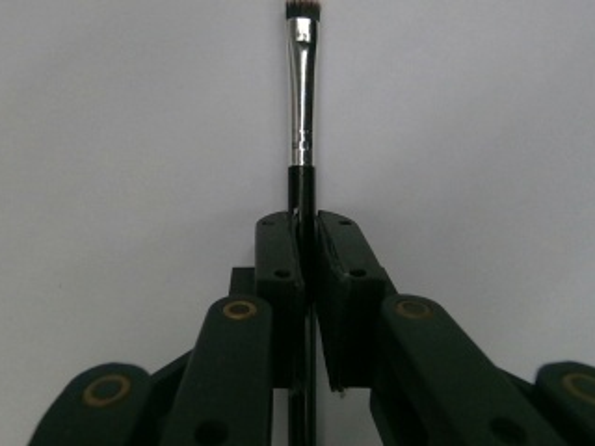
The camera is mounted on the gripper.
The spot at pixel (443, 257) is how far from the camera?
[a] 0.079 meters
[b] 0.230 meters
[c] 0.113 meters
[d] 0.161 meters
c
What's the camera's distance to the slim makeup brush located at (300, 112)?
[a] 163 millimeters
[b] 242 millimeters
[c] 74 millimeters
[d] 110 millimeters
d
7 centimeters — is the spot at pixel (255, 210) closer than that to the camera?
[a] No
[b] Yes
a
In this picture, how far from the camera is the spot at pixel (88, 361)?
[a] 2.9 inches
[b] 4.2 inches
b
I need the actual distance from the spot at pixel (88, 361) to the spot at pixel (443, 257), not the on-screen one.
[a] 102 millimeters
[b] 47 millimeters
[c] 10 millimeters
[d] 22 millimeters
a
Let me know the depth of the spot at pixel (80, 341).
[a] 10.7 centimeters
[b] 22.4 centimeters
a
